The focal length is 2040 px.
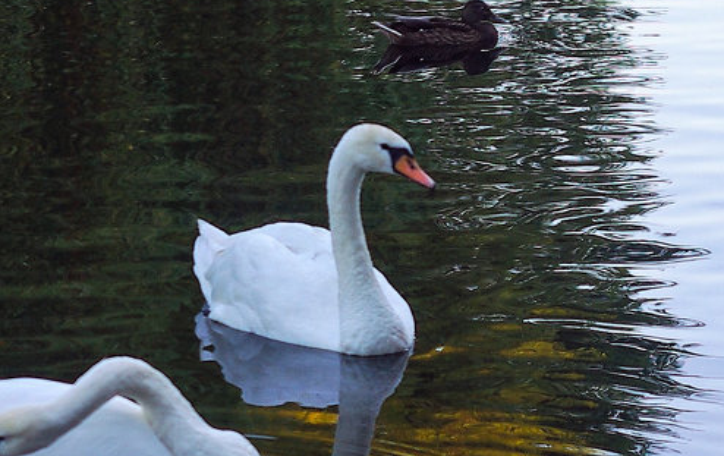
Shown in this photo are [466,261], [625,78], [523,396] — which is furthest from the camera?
[625,78]

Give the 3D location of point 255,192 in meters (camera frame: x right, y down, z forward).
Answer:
(-0.68, -0.23, 13.08)

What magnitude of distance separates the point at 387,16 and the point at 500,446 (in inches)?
358

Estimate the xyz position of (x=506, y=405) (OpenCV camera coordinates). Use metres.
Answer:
(0.68, 0.84, 9.66)

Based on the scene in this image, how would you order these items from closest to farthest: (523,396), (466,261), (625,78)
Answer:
(523,396), (466,261), (625,78)

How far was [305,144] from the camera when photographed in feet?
46.3

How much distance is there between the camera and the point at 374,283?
35.2ft

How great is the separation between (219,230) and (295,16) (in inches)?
245

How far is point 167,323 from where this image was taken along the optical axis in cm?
1118

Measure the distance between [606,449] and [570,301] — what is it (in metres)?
1.98

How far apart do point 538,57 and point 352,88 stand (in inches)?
74.0

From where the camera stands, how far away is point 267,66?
16108 millimetres

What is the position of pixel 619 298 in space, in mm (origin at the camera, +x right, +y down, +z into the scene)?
(1405, 384, 11110)

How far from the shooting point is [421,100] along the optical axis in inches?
607

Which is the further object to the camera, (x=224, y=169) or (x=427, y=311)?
(x=224, y=169)

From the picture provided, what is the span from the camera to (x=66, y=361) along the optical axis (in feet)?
32.7

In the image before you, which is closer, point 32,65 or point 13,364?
point 13,364

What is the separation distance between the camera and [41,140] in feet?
46.3

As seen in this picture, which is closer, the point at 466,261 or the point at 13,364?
the point at 13,364

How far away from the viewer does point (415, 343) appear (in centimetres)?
1086

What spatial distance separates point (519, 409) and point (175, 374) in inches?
75.0

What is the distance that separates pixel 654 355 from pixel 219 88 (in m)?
6.02

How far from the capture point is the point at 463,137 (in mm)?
14455
